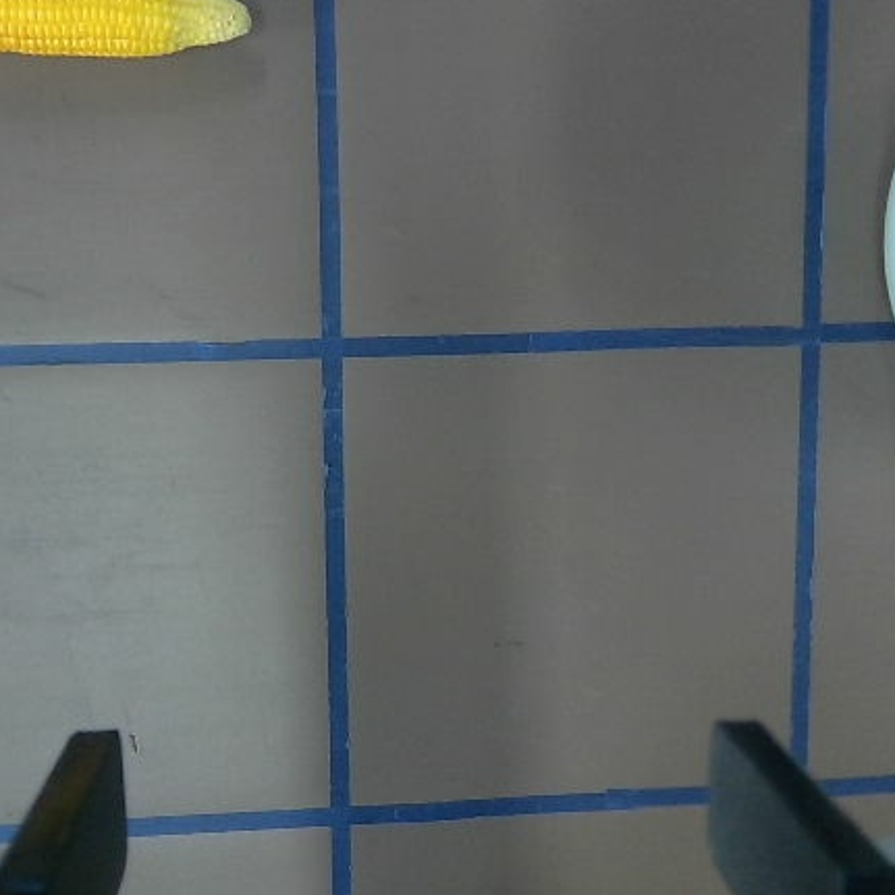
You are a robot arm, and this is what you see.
Relative to where the gripper currently aims, the corn lies 14.6 cm left and 19.4 cm up.
Measured along the approach axis, the fingertips are short of the corn by 26.7 cm.
